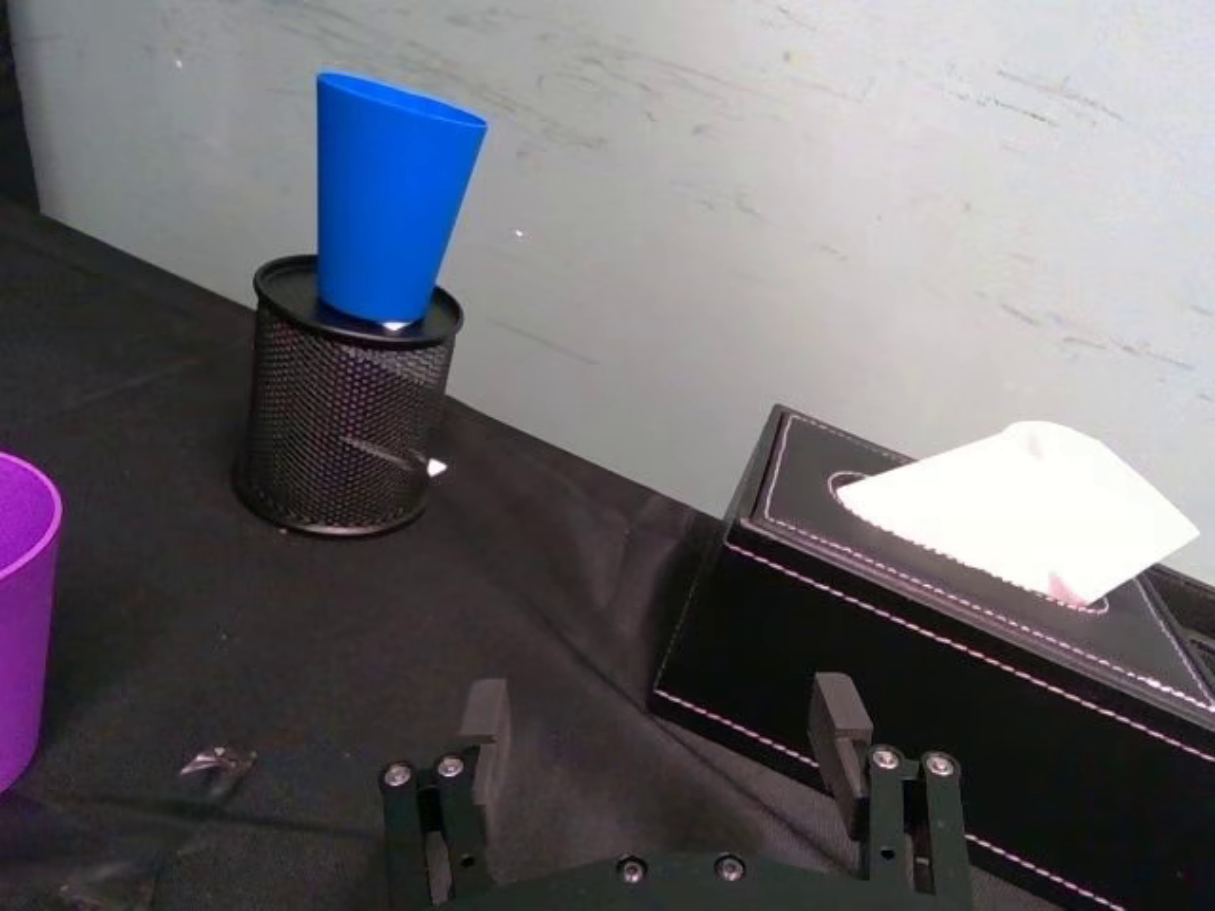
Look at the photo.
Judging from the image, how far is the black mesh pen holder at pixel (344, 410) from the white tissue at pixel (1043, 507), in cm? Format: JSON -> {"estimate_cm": 27.3}
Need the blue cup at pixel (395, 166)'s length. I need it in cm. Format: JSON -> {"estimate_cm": 9.4}
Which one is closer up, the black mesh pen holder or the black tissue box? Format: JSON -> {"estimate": "black tissue box"}
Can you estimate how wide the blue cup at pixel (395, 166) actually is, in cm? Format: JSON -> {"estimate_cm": 5.1}
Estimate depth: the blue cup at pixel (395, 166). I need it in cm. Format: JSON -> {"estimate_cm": 26.3}
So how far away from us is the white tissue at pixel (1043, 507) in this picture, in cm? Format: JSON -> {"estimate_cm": 28.4}
